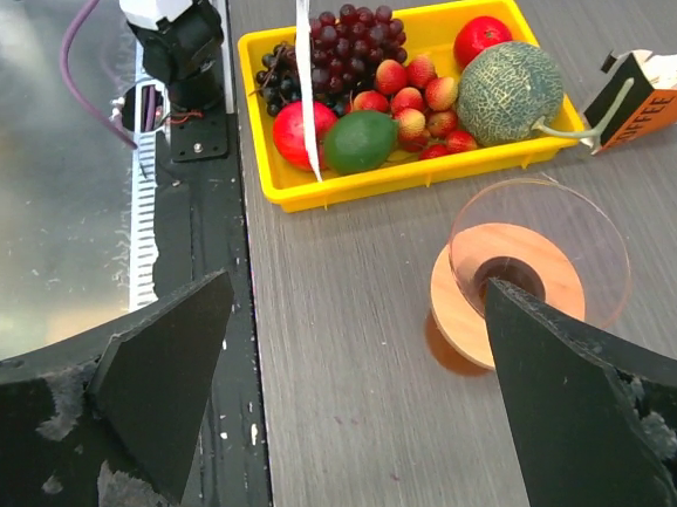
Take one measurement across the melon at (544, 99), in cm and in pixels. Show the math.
True size ≈ 9.1 cm
Edge pixels: (540, 49), (547, 134)
Apparent size = √((547 − 540)² + (134 − 49)²) = 85 px
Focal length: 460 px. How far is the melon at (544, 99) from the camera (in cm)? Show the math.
Depth = focal length × true size ÷ apparent size = 460 × 9.1 ÷ 85 = 49.2 cm
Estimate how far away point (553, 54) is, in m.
0.655
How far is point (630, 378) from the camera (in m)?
0.071
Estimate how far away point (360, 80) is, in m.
0.564
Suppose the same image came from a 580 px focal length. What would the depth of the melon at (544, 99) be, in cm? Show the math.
Depth = focal length × true size ÷ apparent size = 580 × 9.1 ÷ 85 = 62.1 cm
